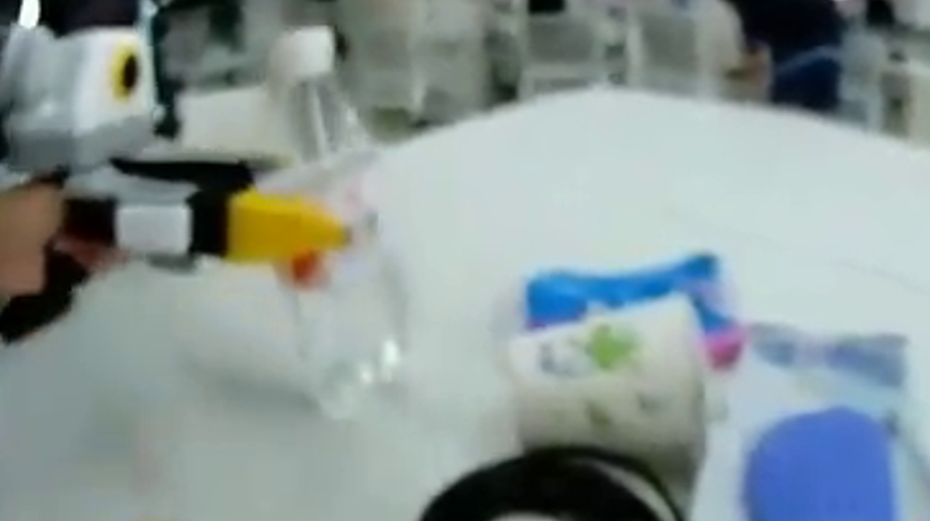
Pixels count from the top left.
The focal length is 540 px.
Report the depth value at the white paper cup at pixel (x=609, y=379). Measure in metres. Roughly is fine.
0.22 metres

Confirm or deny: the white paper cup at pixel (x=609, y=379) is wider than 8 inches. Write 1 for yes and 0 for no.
0

